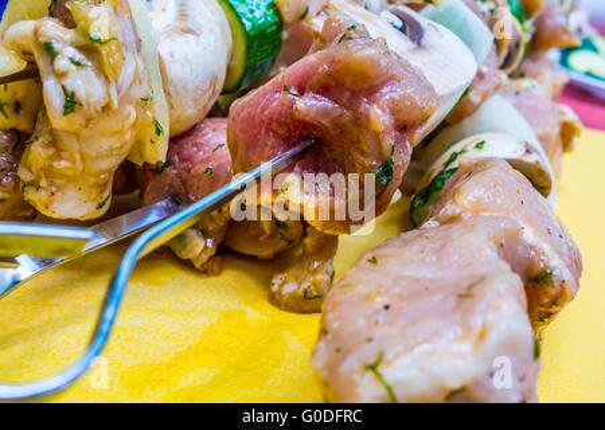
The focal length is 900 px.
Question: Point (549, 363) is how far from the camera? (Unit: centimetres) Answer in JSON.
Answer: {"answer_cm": 20.2}

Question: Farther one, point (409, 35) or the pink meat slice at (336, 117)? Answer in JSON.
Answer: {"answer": "point (409, 35)"}

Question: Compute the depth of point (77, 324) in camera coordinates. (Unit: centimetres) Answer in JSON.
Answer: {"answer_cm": 20.0}

